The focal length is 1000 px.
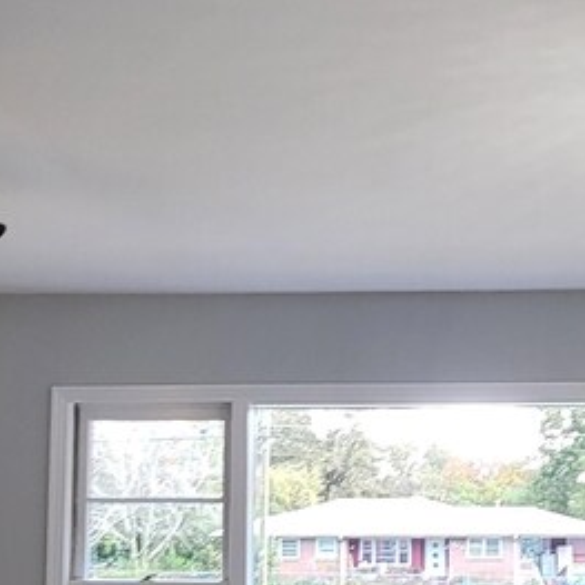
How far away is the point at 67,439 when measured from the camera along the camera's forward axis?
12.8 feet

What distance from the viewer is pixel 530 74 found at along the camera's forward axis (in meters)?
2.09

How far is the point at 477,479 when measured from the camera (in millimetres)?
3757

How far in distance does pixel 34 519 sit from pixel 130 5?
2.42m

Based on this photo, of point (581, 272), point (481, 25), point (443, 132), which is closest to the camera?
point (481, 25)

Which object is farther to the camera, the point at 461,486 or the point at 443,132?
the point at 461,486

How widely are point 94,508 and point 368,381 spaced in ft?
3.82

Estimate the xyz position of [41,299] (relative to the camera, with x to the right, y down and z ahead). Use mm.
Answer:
(-954, 43, 4048)

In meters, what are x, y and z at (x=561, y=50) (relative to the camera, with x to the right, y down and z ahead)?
(0.53, -0.47, 1.98)

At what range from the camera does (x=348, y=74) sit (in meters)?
2.15

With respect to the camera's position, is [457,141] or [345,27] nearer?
[345,27]

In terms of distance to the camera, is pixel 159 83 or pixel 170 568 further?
pixel 170 568

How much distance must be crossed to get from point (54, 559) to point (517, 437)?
5.95 feet

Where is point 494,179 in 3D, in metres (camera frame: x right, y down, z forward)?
(0.54, -0.30, 2.66)

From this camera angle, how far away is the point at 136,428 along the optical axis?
3.95 meters

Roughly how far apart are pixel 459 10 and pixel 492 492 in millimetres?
2307

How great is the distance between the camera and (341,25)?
6.41ft

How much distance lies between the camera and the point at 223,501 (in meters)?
3.81

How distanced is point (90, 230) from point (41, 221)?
0.48ft

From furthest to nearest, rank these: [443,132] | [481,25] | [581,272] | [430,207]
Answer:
[581,272] → [430,207] → [443,132] → [481,25]

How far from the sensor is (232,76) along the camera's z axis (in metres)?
2.19

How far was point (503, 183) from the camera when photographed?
2.69 metres

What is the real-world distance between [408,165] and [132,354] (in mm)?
1717
